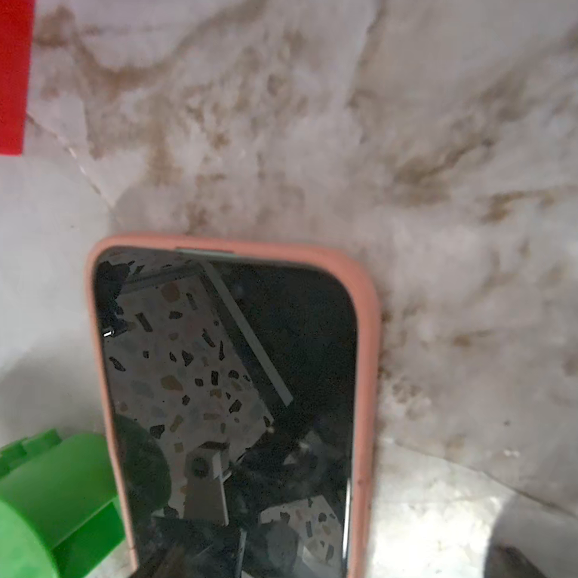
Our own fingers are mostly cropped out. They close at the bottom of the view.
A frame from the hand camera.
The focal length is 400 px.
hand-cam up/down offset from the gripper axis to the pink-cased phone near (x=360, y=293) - up by 6.1 cm
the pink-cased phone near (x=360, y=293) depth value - 7.8 cm
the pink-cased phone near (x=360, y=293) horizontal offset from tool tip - right by 0.4 cm
